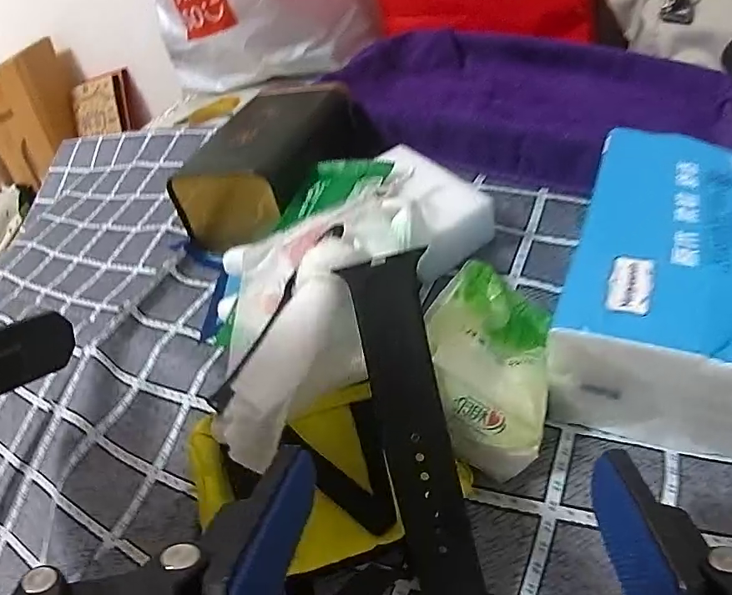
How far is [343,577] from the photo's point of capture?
0.537 feet

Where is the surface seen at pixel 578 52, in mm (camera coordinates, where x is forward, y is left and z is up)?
(412, -189, 234)

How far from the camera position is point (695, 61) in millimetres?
356

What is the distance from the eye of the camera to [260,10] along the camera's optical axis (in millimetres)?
469

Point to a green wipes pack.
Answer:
[492,374]

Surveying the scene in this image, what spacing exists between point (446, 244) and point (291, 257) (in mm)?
76

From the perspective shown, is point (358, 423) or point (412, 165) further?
point (412, 165)

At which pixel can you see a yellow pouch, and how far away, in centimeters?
[334, 515], 17.4 centimeters

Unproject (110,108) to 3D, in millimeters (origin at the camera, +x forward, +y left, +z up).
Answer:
(839, 493, 353)

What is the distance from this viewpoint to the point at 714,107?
12.46 inches

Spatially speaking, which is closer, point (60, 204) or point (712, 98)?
point (712, 98)

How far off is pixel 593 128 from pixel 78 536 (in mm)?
417

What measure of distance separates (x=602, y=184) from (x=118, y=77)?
911mm

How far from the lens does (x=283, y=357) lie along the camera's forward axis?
0.166 meters

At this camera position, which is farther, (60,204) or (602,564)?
(60,204)

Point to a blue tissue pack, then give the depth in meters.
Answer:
(675, 290), 0.152 meters

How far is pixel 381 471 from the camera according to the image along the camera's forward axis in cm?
17.9

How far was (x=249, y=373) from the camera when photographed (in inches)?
6.65

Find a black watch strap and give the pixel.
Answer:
(416, 424)

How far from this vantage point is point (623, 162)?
0.716 ft

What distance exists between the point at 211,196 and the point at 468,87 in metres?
0.268
